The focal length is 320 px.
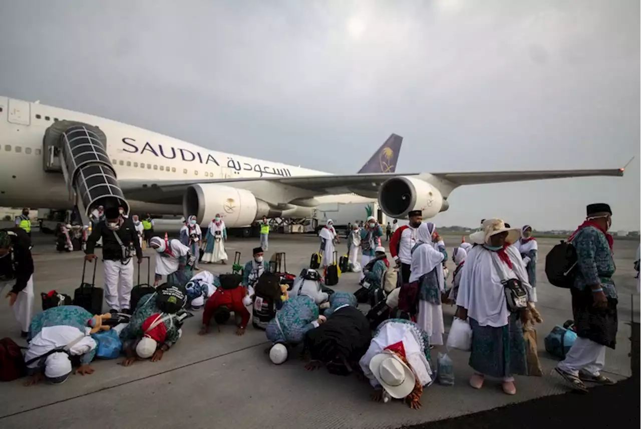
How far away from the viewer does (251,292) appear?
4.68 meters

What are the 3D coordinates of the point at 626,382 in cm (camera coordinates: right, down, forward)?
(252, 138, 264)

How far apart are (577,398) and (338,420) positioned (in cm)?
181

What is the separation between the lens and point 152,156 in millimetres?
12586

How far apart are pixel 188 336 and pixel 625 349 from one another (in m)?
4.64

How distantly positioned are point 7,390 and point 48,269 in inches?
223

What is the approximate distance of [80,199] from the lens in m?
8.44

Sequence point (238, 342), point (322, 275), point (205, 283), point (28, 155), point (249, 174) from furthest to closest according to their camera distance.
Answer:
point (249, 174) → point (28, 155) → point (322, 275) → point (205, 283) → point (238, 342)

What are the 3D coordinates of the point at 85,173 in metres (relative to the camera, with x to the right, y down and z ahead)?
(-6.14, -1.06, 8.39)

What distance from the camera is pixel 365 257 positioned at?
773cm

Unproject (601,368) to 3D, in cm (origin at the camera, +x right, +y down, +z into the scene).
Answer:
(227, 124, 260)

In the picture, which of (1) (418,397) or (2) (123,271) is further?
(2) (123,271)

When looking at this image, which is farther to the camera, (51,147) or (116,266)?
(51,147)

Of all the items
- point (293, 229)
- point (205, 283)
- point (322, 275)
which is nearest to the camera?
point (205, 283)

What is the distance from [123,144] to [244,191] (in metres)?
4.92

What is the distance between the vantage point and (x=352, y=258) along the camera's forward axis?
8.59m

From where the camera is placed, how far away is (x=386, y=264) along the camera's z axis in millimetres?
5035

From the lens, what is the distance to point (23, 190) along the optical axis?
10.3 m

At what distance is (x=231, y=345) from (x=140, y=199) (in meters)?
11.6

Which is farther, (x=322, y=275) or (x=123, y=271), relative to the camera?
(x=322, y=275)

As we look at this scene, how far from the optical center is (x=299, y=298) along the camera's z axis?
3.22 meters

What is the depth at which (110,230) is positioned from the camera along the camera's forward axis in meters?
3.89

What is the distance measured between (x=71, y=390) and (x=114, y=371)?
345 millimetres
